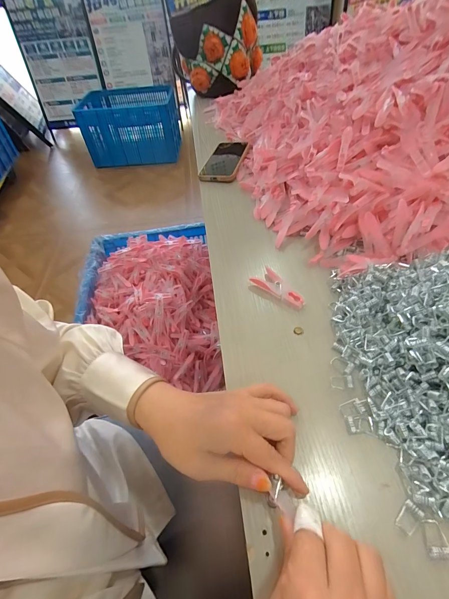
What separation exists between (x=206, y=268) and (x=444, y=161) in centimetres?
61.7

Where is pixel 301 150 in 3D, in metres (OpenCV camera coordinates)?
(0.131, -0.254, 0.510)

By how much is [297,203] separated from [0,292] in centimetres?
39.3

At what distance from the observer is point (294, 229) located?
47.2 centimetres

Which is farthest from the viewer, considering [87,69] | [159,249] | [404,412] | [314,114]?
[87,69]

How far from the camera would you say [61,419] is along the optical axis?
0.262 meters

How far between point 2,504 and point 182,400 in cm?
13.8

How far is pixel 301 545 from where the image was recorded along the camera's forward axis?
0.187 meters

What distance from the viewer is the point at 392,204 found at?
411mm

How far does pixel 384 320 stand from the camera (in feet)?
1.096

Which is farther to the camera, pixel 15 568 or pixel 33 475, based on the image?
pixel 33 475

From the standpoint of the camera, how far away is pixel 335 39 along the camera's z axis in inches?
25.31

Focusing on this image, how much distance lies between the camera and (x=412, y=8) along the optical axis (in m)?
0.533

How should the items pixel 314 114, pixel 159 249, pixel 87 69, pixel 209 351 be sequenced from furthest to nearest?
pixel 87 69
pixel 159 249
pixel 209 351
pixel 314 114

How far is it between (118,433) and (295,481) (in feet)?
1.050

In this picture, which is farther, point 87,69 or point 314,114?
point 87,69

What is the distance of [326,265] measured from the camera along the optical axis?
0.418 m

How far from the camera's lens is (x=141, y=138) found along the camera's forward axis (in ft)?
7.611

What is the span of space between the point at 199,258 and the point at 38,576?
0.801 metres

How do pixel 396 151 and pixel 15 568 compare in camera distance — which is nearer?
pixel 15 568

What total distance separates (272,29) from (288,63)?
190.3 centimetres

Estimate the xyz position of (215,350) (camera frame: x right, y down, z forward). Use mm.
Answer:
(-23, 132, 775)

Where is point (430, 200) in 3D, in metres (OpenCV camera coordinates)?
(0.278, -0.133, 0.405)
